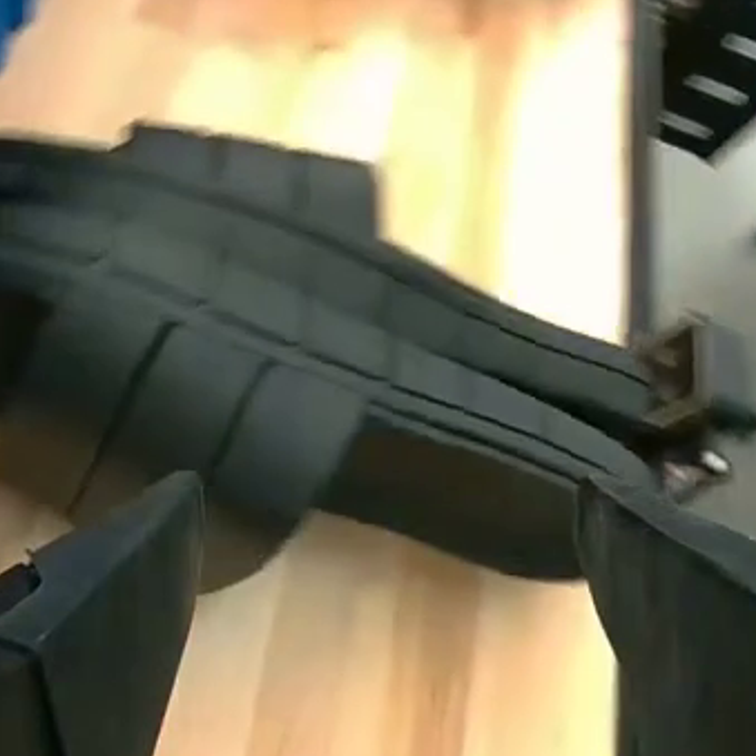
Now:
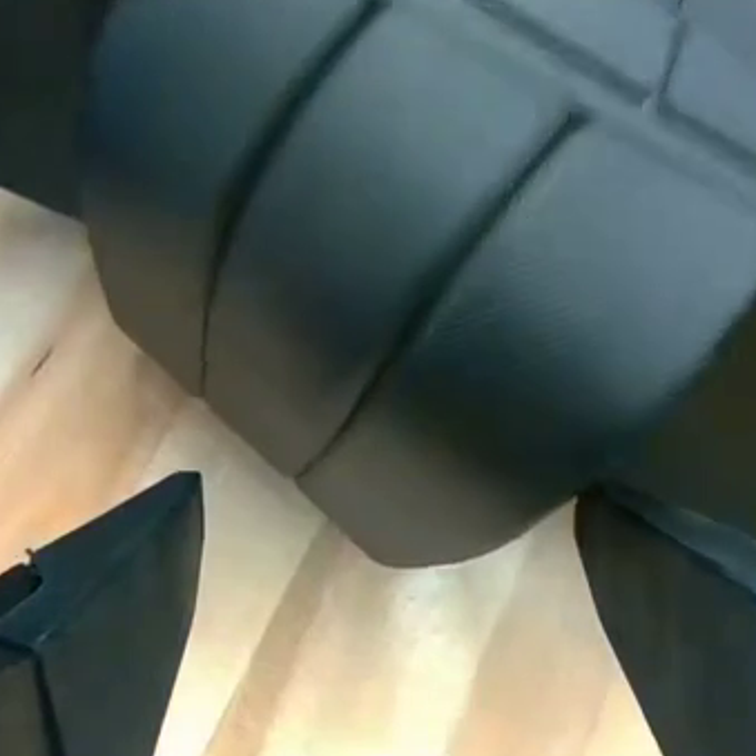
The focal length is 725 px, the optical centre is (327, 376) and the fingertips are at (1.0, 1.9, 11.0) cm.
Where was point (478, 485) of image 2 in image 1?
[248, 534]
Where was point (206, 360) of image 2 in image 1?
[84, 488]
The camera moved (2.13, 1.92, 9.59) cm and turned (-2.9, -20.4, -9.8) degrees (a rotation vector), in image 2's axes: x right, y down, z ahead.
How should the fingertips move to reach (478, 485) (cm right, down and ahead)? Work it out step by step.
Match in image 1: (248, 534)
Lens distortion: small, but the parallax is too slight for a reliable depth
Depth by eye ≈ 9.5 cm
Right of the camera = (x − centre x) × depth ÷ focal length = (478 − 327) × 9.5 ÷ 725 = 2.0 cm
Down from the camera = (y − centre y) × depth ÷ focal length = (485 − 376) × 9.5 ÷ 725 = 1.4 cm
Offset = (right, down, depth) − fingertips = (2.0, 1.4, 9.5) − (1.0, 1.9, 11.0) = (1.0, -0.5, -1.5) cm
Is that point where the fingertips would close? yes
